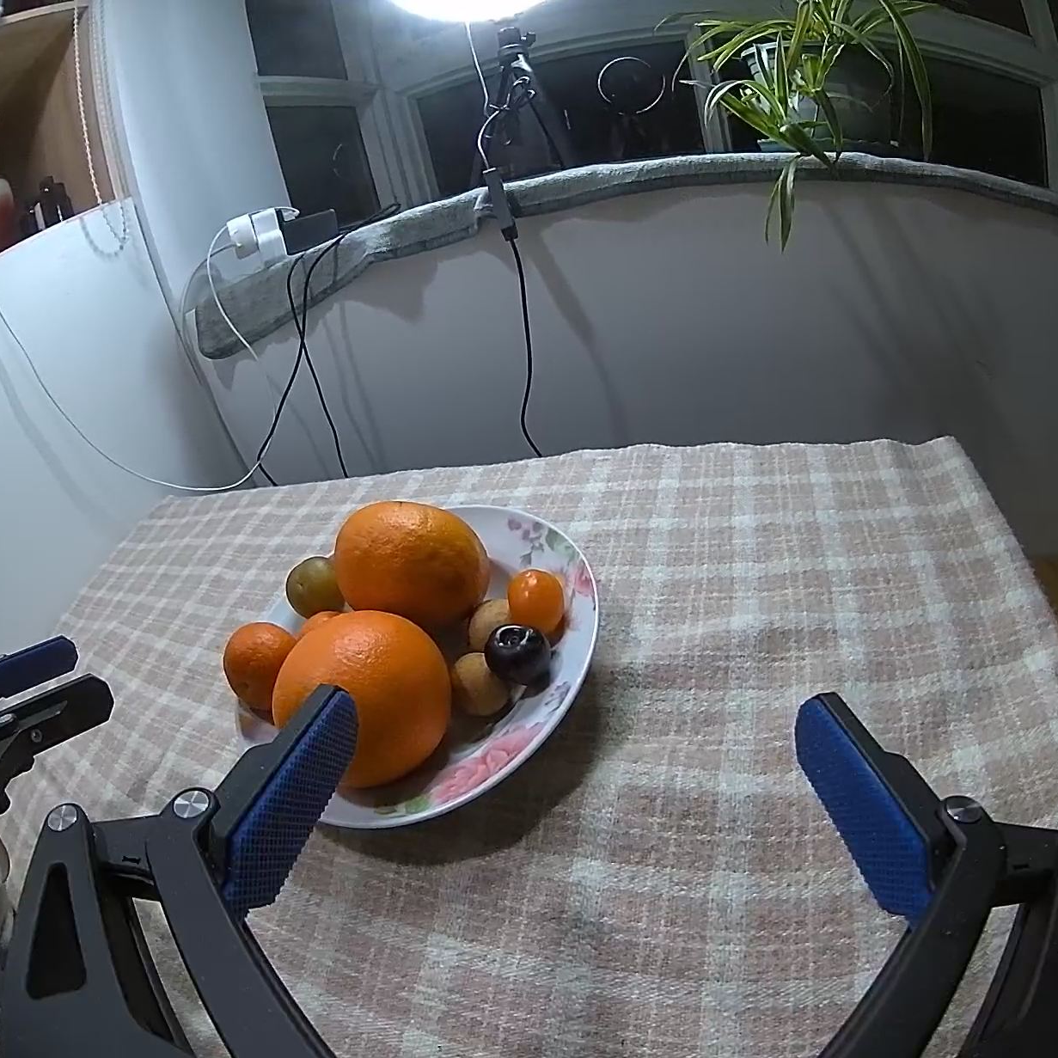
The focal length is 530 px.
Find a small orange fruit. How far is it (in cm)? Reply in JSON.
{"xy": [256, 653], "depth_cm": 19.3}
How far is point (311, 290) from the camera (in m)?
0.462
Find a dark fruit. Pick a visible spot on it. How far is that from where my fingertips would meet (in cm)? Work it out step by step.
Where the fingertips would meet: pixel (578, 689), depth ≈ 12.9 cm
Dark fruit: pixel (518, 653), depth ≈ 18.9 cm
Ahead = object depth - fingertip depth = 18.9 - 12.9 = 6.0 cm
Right of the fingertips ≈ -2.1 cm
Down from the fingertips ≈ 0.3 cm
Total distance = √(ahead² + right² + down²) = √(6.0² + (-2.1)² + 0.3²) = 6.4 cm
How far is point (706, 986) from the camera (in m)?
0.115
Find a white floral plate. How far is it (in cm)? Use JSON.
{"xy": [475, 754], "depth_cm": 18.1}
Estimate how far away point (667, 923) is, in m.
0.135
